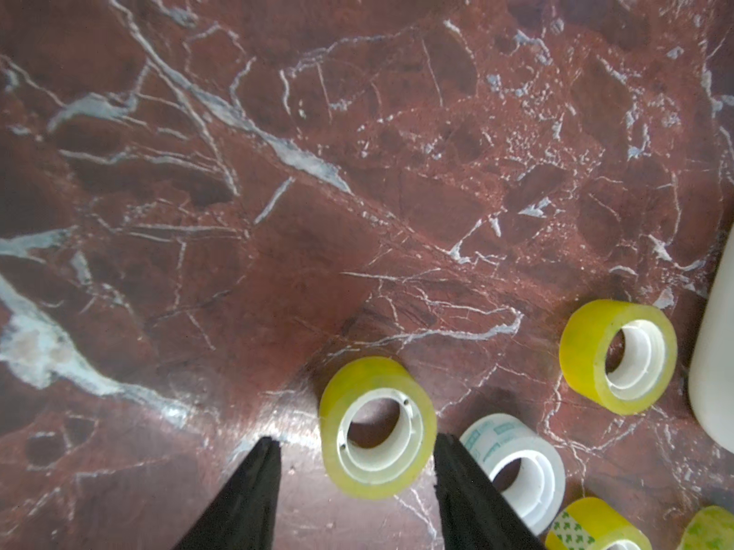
i need the depth for the paler roll at (503, 428)
Tell me briefly. -> Estimated at 0.143 m.
Depth comparison between the point at (301, 433) and the point at (94, 309): which is farther? Tell me briefly. -> The point at (301, 433) is further.
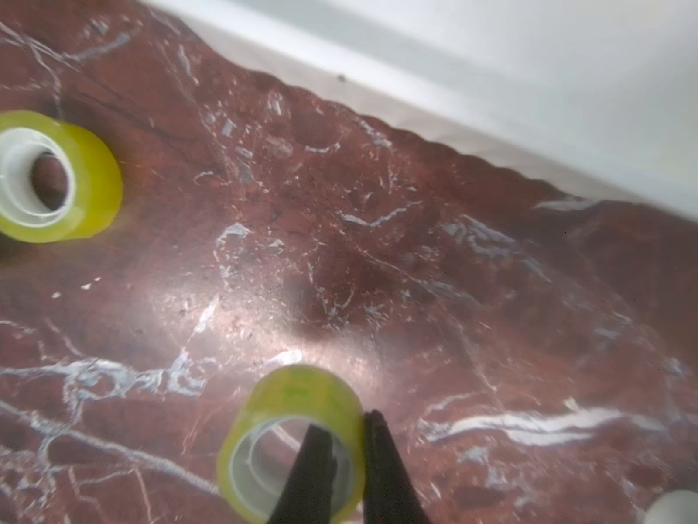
i need the depth for the yellowish tape roll at (296, 394)
Tell me briefly. -> Estimated at 0.084 m.
Depth comparison between the point at (178, 419) and the point at (135, 32): which is farther? Tell me briefly. -> The point at (178, 419) is further.
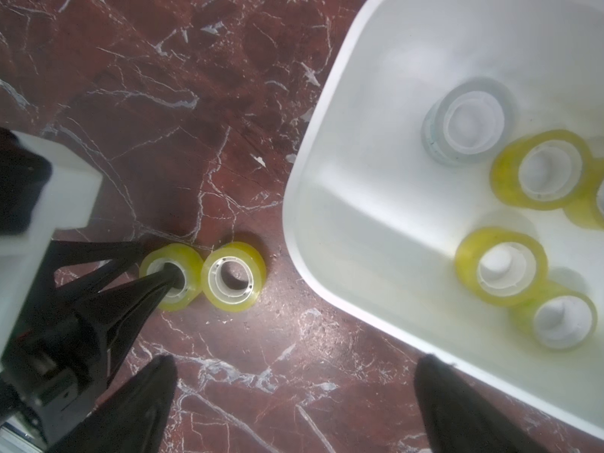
i need the depth for the point at (103, 76)
Tell me briefly. -> Estimated at 0.193 m.
Depth comparison between the point at (432, 248) and the point at (362, 436): which is farther? Tell me briefly. -> The point at (362, 436) is further.
